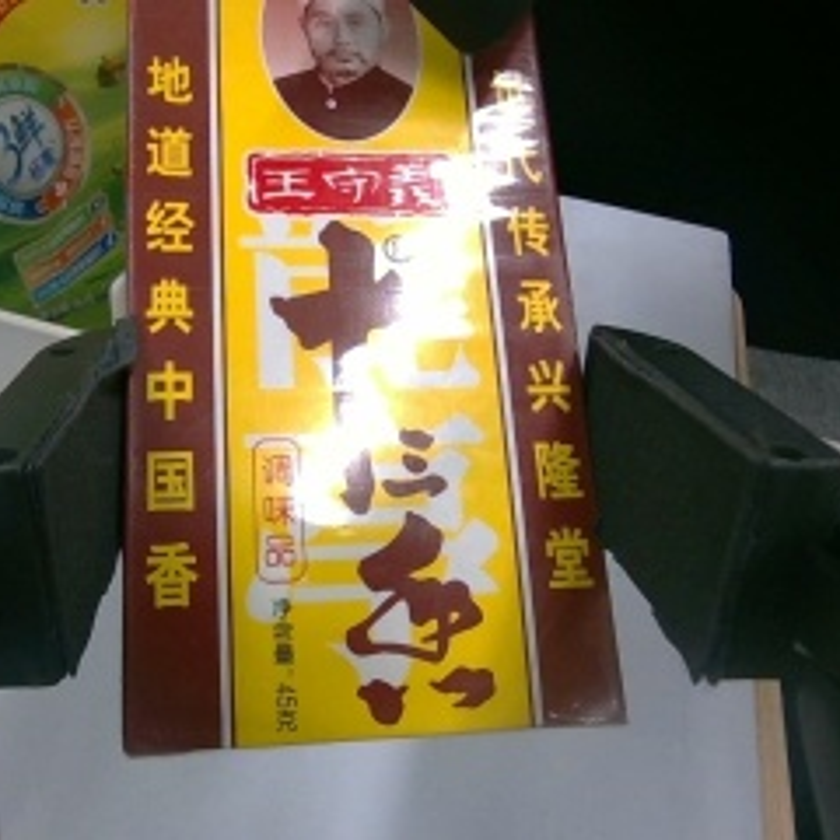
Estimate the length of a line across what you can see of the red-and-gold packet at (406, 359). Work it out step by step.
Actual size: about 5.2 cm
Endpoints: (133, 378), (577, 348)
Size in pixels = sqrt((577 - 133)^2 + (378 - 348)^2) = 445 px
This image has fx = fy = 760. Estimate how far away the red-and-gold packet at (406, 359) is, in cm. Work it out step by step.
Depth = focal length * actual size / size in pixels = 760 * 5.2 / 445 = 8.9 cm
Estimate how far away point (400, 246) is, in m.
0.09
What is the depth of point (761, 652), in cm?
6.9
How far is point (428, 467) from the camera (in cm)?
8.5
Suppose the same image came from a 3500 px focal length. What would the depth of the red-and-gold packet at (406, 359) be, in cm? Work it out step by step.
Depth = focal length * actual size / size in pixels = 3500 * 5.2 / 445 = 40.9 cm
